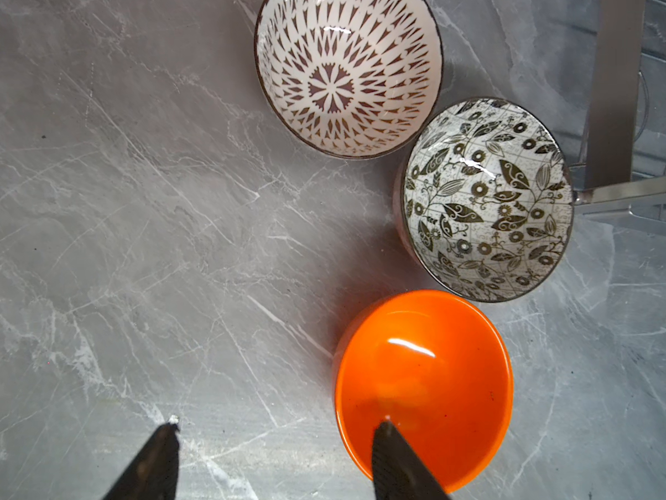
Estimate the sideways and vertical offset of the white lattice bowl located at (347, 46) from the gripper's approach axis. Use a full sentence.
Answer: The alignment correction needed for the white lattice bowl located at (347, 46) in the tool frame is 0.047 metres right and 0.080 metres up.
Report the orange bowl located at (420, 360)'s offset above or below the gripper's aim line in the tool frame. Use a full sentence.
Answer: For the arm to point straight at the orange bowl located at (420, 360), its up/down shift in the gripper frame is 0.097 metres down.
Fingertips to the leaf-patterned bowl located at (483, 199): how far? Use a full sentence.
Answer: The distance separating the leaf-patterned bowl located at (483, 199) from the fingertips is 0.244 metres.
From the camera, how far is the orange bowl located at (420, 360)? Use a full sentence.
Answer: The orange bowl located at (420, 360) sits 0.252 metres from the camera.
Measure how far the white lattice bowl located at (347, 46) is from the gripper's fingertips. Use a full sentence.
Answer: The white lattice bowl located at (347, 46) lies roughly 0.238 metres from the fingertips.
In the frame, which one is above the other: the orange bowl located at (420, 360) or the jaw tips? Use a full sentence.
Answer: The orange bowl located at (420, 360) appears above the jaw tips in the frame.
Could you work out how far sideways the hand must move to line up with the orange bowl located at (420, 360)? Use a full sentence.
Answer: Measured left/right from the fingertips, the orange bowl located at (420, 360) sits 0.096 metres right.
